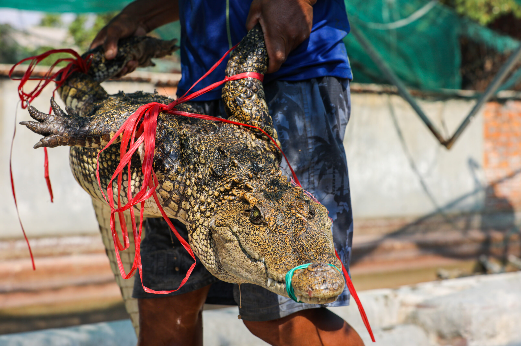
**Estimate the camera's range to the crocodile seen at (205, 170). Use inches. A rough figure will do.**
37 in.

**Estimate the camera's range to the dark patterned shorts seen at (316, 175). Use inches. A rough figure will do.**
45 in.

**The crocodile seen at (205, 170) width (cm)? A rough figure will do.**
31 cm wide.

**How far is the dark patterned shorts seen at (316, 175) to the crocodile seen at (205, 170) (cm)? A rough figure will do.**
They're about 28 cm apart.

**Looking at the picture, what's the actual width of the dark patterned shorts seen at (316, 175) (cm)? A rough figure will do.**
Roughly 44 cm.

